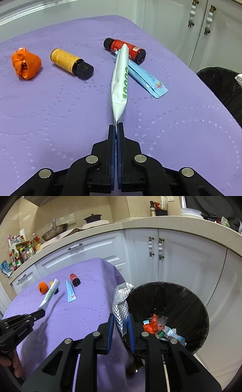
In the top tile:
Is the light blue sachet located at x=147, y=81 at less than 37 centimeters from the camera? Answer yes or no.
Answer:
yes
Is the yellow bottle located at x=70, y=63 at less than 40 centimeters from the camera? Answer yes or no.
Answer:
yes
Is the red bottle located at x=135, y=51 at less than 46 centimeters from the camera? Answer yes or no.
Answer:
yes
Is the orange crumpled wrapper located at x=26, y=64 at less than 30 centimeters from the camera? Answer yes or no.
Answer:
yes
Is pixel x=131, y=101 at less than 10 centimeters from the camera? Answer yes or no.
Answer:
no
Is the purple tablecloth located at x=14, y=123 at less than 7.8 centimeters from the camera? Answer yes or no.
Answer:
no
